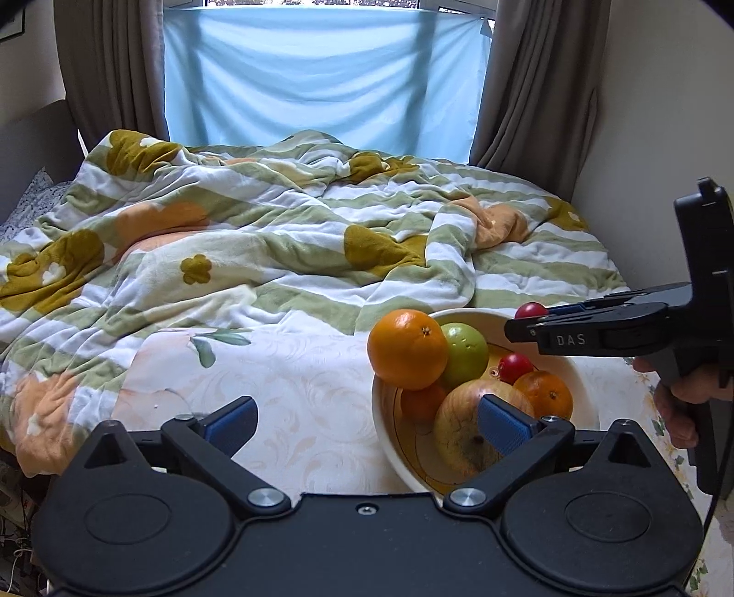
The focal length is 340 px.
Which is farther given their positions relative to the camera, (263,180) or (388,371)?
(263,180)

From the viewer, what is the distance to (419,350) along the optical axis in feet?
0.73

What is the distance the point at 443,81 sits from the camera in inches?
43.26

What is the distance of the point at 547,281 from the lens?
71.1cm

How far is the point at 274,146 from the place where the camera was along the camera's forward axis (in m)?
1.03

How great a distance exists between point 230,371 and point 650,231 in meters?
1.13

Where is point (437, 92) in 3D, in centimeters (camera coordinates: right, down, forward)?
(28.2, -92.1, 113.5)

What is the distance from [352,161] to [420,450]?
92.8 centimetres

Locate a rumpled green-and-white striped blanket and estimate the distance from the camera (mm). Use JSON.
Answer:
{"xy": [275, 239], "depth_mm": 651}

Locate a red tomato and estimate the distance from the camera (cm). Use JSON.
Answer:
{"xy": [514, 366], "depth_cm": 27.7}

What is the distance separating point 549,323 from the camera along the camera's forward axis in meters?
0.19

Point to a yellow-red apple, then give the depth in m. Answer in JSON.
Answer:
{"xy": [458, 431], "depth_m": 0.204}

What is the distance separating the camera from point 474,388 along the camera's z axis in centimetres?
21.0

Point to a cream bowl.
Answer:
(463, 314)

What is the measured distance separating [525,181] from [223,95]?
1246 mm

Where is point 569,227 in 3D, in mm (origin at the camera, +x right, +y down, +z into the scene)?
(620, -287, 887)

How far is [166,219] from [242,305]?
0.33m

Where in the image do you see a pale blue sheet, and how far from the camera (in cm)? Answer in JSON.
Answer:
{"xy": [320, 68], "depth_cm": 104.8}

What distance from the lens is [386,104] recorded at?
3.841 ft

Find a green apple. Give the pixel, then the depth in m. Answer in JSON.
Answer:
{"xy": [463, 353], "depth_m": 0.257}

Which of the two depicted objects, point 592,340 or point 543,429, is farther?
point 592,340

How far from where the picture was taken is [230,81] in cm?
104.1

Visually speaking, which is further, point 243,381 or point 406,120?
point 406,120
